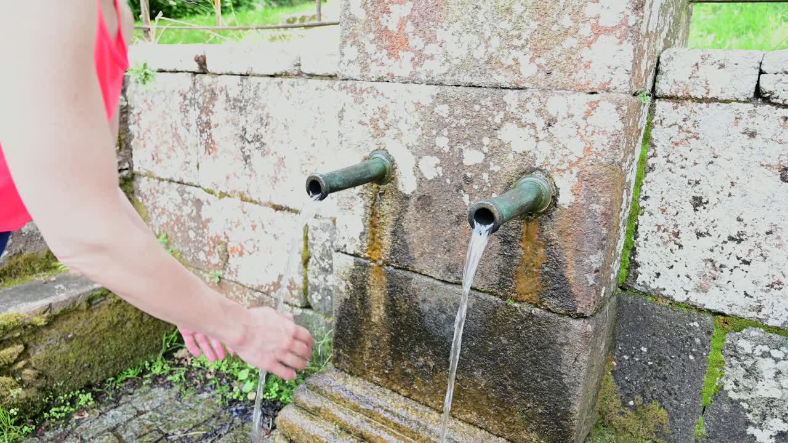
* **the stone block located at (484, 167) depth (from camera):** 1.88 m.
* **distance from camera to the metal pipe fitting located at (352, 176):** 1.92 m.
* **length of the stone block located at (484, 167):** 0.75 m.
